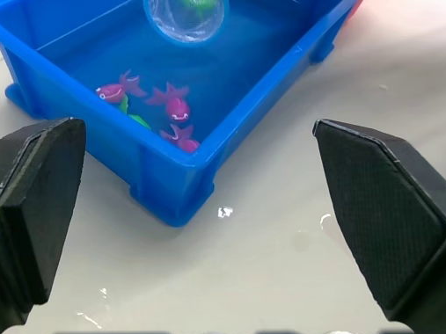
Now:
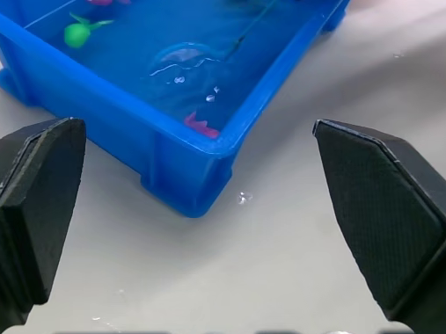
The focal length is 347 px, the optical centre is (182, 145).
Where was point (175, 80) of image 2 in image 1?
moved
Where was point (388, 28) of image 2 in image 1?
[375, 61]
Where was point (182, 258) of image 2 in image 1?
[163, 265]
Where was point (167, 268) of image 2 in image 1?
[149, 273]
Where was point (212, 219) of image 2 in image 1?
[194, 230]
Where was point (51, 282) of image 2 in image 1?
on the gripper
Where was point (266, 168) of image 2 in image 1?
[249, 186]
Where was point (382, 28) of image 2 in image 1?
[369, 61]
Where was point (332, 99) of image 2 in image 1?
hidden
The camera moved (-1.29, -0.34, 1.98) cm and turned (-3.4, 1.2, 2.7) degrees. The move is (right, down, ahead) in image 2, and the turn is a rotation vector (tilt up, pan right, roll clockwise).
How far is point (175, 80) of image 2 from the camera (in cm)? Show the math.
In image 1: it moved, so can't triangulate
Estimated depth ~ 24.9 cm
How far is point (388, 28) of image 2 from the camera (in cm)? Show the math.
In image 1: (375, 61)
Lens distortion: small
Corrected for the turn = (375, 61) rotated by (3.4, -1.2, -2.7) degrees = (364, 31)
Shift in x = 364 - 388 = -24 px
Pixels from centre = 364 - 182 = 182 px
Depth = (focal length * move right - pixels from centre * move ahead) / shift = (347 * (-1.29) - 182 * 1.98) / (-24) = (-447.63 - 360.36) / (-24) = -807.99 / (-24) = 33.7 cm
